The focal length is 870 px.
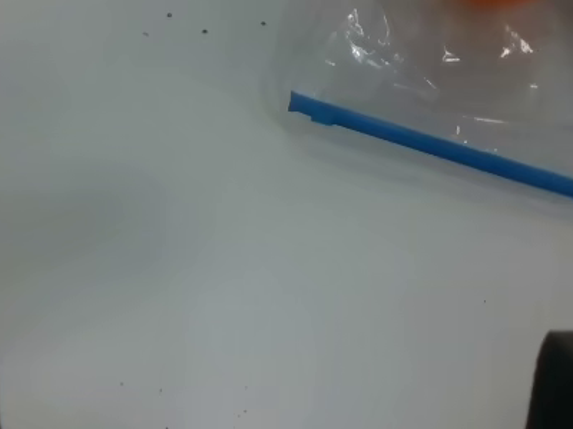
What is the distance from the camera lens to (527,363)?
374 mm

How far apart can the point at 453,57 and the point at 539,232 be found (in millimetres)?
108

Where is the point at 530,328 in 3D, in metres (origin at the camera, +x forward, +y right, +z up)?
(0.383, 0.103, -0.048)

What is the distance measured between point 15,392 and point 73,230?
79mm

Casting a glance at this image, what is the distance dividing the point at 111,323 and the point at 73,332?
0.054 ft

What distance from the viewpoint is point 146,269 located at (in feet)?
1.291

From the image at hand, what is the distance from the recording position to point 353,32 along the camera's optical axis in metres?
0.469

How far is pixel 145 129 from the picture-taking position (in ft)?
1.424

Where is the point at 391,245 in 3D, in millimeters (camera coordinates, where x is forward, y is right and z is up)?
(402, 48, -14)

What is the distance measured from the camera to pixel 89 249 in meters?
0.398

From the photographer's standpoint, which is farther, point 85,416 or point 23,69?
point 23,69

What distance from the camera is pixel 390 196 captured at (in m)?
0.416

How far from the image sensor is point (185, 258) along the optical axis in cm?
39.7

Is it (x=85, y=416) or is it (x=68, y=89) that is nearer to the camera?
(x=85, y=416)

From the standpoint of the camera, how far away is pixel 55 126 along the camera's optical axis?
0.434 m

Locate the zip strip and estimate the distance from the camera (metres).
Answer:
(463, 156), 0.427 metres

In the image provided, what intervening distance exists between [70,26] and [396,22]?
0.582 feet
